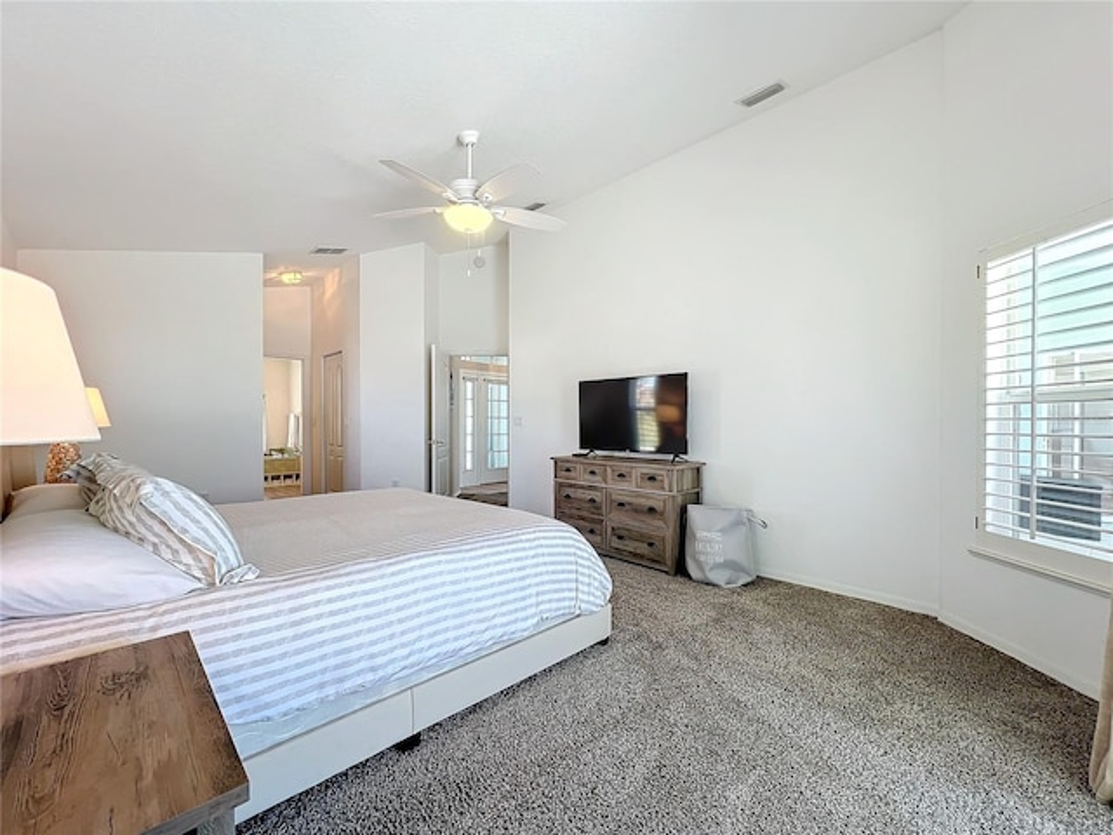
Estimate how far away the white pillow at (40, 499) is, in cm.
225.2
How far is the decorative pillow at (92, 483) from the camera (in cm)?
218.8
